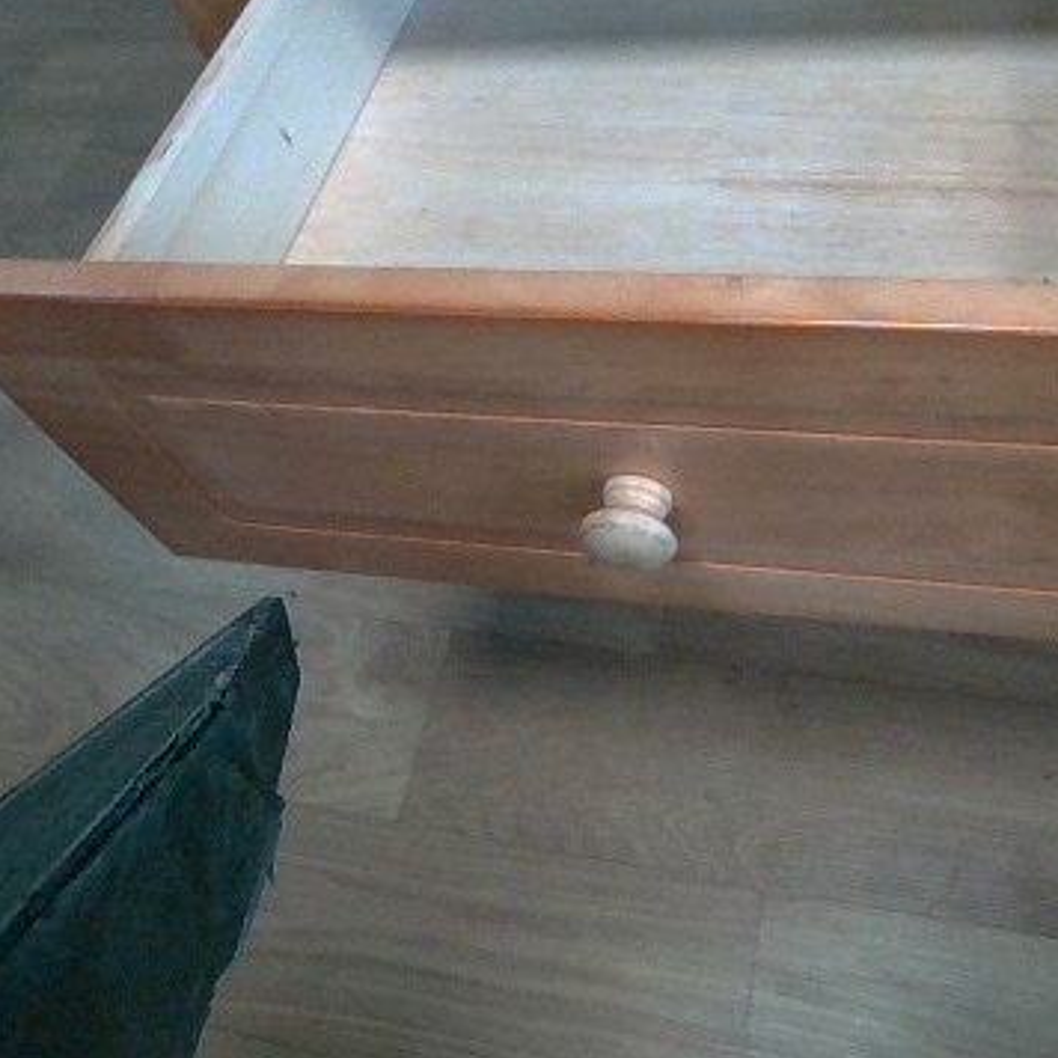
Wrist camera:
Scanning this image left to right, as in English, would you reach the drawer at (881,191) before or after the centre?
Answer:
after
Is a right pan the correct fix for the drawer at (881,191) being off-centre?
Answer:
yes
